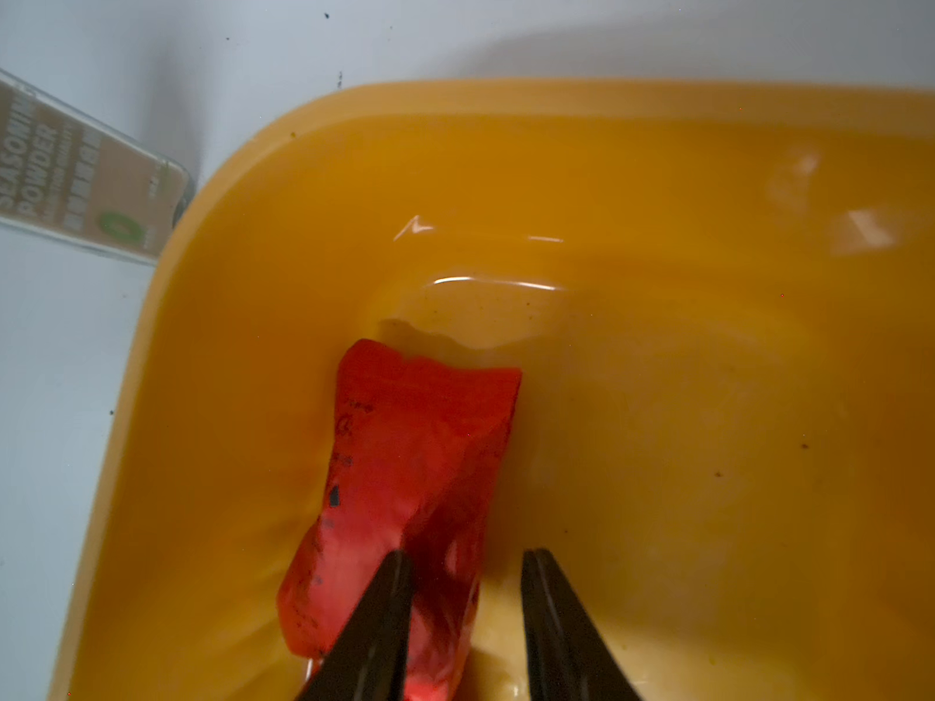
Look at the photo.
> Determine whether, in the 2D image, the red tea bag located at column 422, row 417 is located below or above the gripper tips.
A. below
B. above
B. above
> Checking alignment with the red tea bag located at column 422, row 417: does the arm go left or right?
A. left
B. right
A. left
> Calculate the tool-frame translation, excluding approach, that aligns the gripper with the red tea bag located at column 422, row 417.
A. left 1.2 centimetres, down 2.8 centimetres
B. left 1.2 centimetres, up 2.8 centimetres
B. left 1.2 centimetres, up 2.8 centimetres
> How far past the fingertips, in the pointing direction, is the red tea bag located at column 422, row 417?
1.8 centimetres
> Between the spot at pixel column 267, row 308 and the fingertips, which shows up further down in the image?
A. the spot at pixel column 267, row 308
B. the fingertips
B. the fingertips
